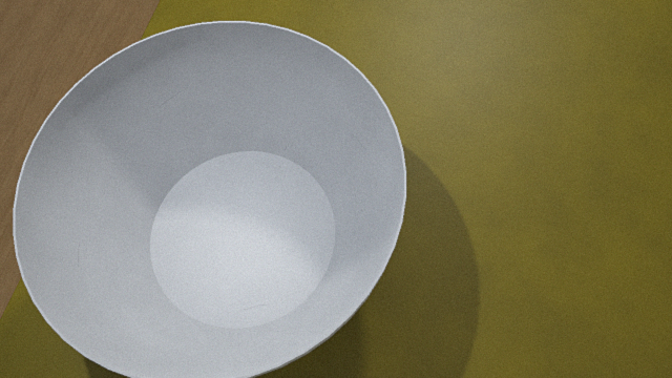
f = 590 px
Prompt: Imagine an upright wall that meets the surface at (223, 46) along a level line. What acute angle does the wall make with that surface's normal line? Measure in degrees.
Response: 77

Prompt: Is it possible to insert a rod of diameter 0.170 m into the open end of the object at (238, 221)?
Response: yes

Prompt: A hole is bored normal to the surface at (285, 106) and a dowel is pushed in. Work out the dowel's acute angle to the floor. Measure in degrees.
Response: 30

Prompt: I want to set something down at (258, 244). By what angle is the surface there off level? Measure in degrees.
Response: 0

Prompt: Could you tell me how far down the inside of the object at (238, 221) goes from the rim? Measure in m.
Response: 0.110

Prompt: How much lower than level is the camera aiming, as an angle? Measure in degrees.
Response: 66

